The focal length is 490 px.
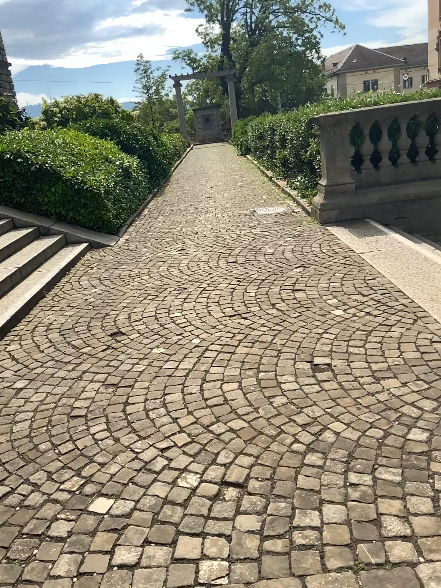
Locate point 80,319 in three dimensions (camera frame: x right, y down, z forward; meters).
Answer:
(-1.24, 0.28, 4.37)

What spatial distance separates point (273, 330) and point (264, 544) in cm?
192

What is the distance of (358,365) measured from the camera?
9.66ft

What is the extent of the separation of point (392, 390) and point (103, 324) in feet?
8.12

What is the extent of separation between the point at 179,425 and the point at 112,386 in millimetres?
697

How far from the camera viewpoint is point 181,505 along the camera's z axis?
78.5 inches

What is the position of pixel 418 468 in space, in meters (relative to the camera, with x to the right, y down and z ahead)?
(0.82, 0.75, 2.03)

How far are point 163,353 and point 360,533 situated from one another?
6.36 ft

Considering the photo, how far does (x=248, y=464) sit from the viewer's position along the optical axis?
218 cm

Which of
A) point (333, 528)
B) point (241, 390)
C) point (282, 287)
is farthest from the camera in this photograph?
point (282, 287)

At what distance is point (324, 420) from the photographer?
244 cm

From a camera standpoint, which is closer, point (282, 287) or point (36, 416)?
point (36, 416)

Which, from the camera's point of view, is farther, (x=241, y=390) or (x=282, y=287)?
(x=282, y=287)

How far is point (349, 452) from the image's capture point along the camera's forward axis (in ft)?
7.15

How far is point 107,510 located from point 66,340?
2.10m

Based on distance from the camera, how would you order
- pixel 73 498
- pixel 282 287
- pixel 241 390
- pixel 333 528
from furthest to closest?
pixel 282 287
pixel 241 390
pixel 73 498
pixel 333 528

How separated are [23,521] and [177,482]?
0.65 m

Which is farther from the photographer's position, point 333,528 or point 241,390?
point 241,390

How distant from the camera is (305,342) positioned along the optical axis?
3.33 m

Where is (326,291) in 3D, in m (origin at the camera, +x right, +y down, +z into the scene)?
(0.92, 0.04, 4.22)

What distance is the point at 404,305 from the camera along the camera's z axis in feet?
12.2

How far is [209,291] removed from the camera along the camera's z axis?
15.0 feet

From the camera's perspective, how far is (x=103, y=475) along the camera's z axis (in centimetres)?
224
